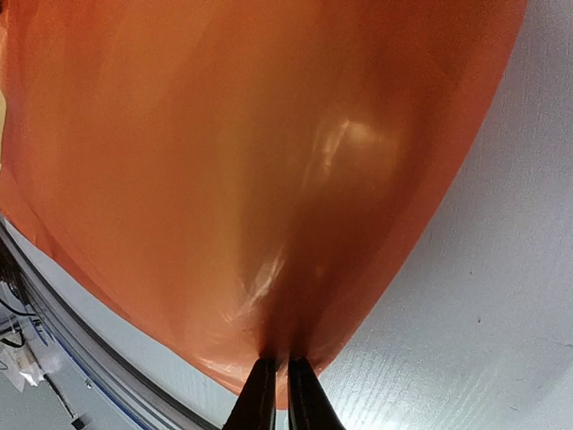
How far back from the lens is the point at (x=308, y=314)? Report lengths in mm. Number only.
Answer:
89
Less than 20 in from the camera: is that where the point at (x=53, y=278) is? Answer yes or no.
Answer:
yes
